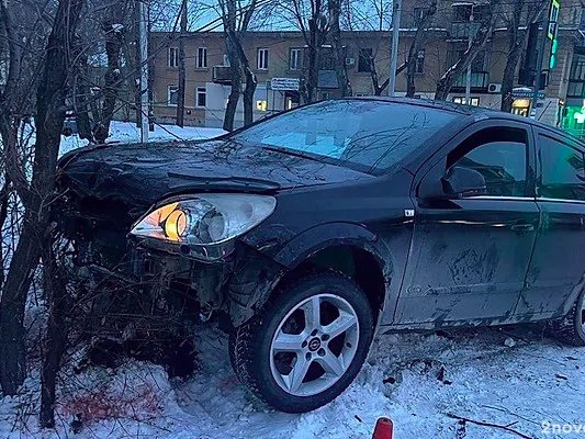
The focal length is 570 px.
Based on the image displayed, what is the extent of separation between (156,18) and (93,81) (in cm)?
141

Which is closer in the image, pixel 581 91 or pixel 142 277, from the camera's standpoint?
pixel 142 277

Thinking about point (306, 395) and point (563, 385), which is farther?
point (563, 385)

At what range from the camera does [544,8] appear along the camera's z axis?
17632 millimetres

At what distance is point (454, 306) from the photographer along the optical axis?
347 cm

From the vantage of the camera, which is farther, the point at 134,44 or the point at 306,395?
the point at 134,44

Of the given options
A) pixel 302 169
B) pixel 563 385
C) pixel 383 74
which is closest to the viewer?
pixel 302 169

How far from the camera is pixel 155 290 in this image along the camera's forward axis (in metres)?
2.56

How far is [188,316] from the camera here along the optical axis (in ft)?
9.06

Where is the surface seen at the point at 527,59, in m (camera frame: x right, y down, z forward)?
(5.58, -3.80, 13.49)

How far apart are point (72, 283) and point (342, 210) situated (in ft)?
4.37

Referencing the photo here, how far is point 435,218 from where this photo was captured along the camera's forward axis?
3195mm

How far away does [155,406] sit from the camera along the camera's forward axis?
2.77m

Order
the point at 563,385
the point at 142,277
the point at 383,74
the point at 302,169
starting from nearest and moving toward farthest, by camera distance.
the point at 142,277, the point at 302,169, the point at 563,385, the point at 383,74

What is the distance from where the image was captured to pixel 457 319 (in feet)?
11.6

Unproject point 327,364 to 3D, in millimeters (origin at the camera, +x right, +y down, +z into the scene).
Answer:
(184, 764, 2976)

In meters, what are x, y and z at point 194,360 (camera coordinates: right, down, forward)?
(-0.56, 0.81, 3.23)

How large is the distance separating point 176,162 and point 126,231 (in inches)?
18.7

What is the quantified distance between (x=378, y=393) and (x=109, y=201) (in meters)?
1.79

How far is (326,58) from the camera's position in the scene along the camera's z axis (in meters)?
37.4

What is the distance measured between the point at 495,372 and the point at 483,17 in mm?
16165

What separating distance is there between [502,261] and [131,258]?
2.30 m

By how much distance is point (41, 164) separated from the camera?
7.97 ft
